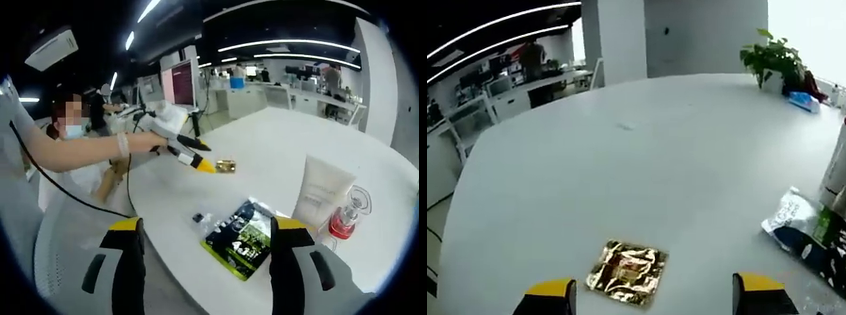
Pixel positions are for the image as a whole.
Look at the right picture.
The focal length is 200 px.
I want to know how far the white round table @ (x=659, y=166) is from the camera. (Unit: centimetres) Reply in plain English. -> It's about 31 centimeters away.
Which is the more faraway one, the gold foil sachet @ (x=627, y=272) or the potted plant @ (x=776, y=57)? Reply in plain English. -> I'd go with the potted plant.
So is the spot at (x=788, y=109) further from the camera than 100 centimeters, would you say? True or false? -> false
Depth reading at the blue pack @ (x=807, y=101), in centimetres? Reply in plain English. -> Somewhere near 60 centimeters.
Out of the spot at (x=616, y=128) and the spot at (x=530, y=51), which is closer in? Reply in plain English. -> The spot at (x=616, y=128) sits closer.
Which has the lower depth value, the spot at (x=609, y=128) or the spot at (x=769, y=111)? Reply in plain English. -> The spot at (x=609, y=128) is nearer the lens.
How far does the camera sit from the spot at (x=792, y=155), in centimetres? Reply in plain English. -> The depth is 31 centimeters.
